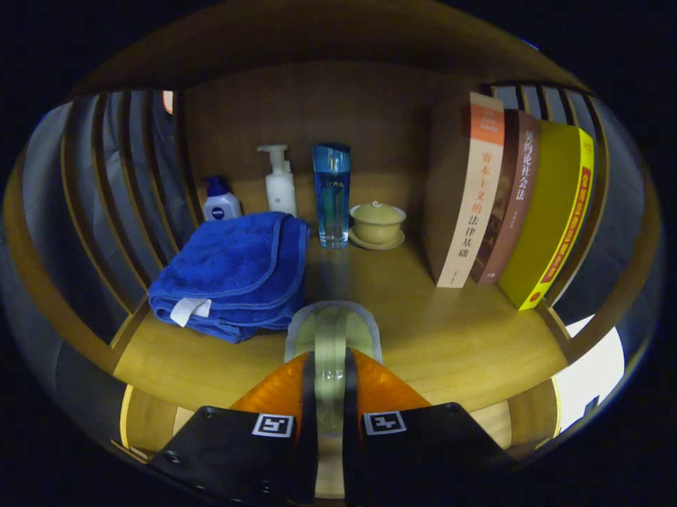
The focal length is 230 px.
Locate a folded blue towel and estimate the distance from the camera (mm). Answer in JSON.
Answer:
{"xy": [235, 275], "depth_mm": 220}

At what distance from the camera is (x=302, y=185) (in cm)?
38.4

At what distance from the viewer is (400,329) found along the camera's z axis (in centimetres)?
23.4

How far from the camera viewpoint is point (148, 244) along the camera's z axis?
9.94 inches

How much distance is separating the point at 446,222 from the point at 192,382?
0.364 m

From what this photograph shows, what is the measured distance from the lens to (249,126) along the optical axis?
0.311m

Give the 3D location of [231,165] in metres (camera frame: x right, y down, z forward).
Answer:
(-0.187, -0.182, 0.353)

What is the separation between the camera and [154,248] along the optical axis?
266mm

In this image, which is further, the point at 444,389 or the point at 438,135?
the point at 438,135

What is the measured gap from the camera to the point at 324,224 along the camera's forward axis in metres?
0.374

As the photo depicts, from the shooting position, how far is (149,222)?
25.3 cm

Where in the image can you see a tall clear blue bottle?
(331, 196)

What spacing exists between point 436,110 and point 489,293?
329mm

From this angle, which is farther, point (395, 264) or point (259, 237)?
point (395, 264)

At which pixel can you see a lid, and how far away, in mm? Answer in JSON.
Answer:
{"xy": [378, 213], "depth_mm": 347}

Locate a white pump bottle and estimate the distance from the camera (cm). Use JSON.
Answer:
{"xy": [279, 182], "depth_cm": 34.5}

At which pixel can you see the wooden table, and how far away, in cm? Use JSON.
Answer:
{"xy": [447, 338], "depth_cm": 21.7}

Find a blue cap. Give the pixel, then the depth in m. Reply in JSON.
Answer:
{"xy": [217, 185], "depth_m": 0.342}

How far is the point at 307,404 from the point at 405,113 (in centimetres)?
43.1

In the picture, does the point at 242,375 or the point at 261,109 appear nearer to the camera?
the point at 242,375

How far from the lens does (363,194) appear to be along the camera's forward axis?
399 mm

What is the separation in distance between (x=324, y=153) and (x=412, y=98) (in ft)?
0.663

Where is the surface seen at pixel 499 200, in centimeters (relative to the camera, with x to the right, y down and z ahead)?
(20.3, -7.9, 23.2)
